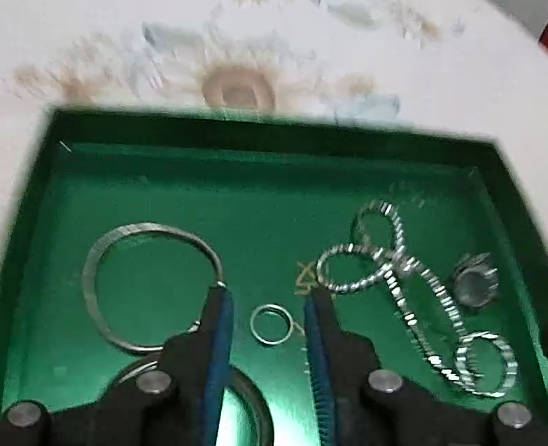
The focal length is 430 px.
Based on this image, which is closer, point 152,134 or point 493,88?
point 152,134

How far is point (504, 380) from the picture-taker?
0.20 m

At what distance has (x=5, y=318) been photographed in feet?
0.53

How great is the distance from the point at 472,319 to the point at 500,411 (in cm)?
17.4

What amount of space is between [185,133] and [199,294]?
0.10 metres

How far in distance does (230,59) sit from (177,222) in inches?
6.20

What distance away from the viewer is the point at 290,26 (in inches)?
14.69

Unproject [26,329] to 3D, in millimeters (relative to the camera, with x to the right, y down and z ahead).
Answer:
(-117, 53, 176)

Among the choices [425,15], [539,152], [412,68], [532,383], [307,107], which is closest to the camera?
[532,383]

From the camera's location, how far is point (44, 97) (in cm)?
25.7

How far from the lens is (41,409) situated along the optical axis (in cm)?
6.9

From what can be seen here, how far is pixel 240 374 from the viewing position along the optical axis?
181 millimetres

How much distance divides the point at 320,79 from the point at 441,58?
0.17 metres

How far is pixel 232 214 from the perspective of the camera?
239 mm

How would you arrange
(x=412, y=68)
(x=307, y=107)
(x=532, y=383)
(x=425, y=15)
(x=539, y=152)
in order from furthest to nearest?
(x=425, y=15), (x=412, y=68), (x=539, y=152), (x=307, y=107), (x=532, y=383)

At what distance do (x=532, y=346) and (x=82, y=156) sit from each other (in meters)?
0.30

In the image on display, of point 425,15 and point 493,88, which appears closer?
point 493,88

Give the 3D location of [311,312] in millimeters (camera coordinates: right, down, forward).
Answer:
(10, 23, 110)

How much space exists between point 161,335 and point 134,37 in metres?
0.25

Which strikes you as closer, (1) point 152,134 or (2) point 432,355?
(2) point 432,355

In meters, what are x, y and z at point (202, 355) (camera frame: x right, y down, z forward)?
(-0.016, 0.030, 0.092)

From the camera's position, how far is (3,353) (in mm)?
159

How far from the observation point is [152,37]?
1.051 feet
